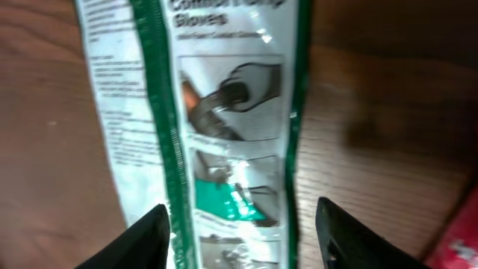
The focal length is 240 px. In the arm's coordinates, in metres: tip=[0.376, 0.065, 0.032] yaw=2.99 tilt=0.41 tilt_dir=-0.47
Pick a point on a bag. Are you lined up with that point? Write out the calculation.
Bag: pixel (196, 60)
Where the gripper would land: (259, 188)
Error right in the image ≈ -0.033 m
Error up in the image ≈ 0.061 m
Image right, in the arm's axes = (cos(yaw), sin(yaw)) = (cos(2.99), sin(2.99)) = (-0.989, 0.151)
Image up, in the arm's axes = (-sin(yaw), cos(yaw)) = (-0.151, -0.989)
Move = error right × image right + error up × image up = -0.033 × (-0.989, 0.151) + 0.061 × (-0.151, -0.989) = (0.023, -0.065) m
Target = tip + move = (0.376, 0.065) + (0.023, -0.065) = (0.399, 0.000) m
Length of the move = √(0.023² + (-0.065)²) = 0.069 m
Lined up (within 0.02 m)? 0.069 ≥ 0.02, so no
